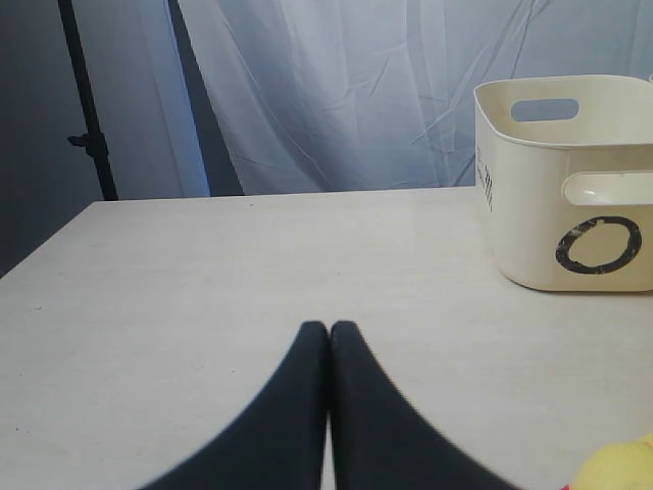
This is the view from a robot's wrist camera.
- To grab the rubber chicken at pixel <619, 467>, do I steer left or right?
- Right, as far as I can tell.
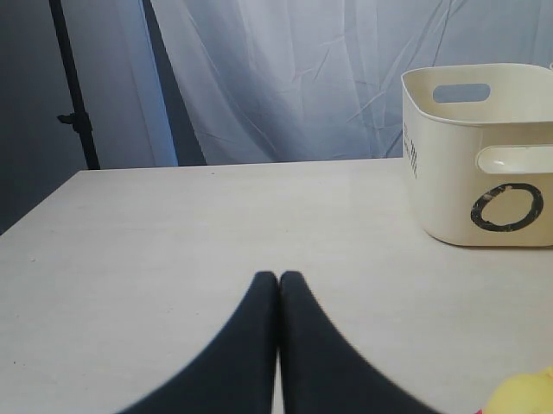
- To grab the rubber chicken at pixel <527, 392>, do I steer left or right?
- Right, as far as I can tell.
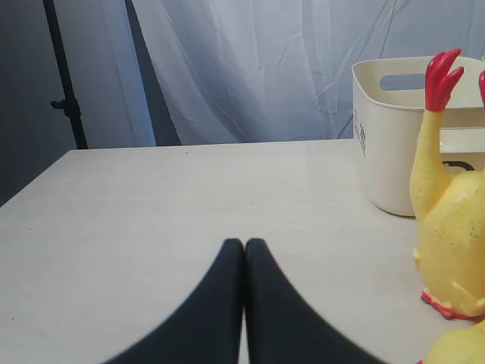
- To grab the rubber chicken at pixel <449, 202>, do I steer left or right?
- Right, as far as I can tell.
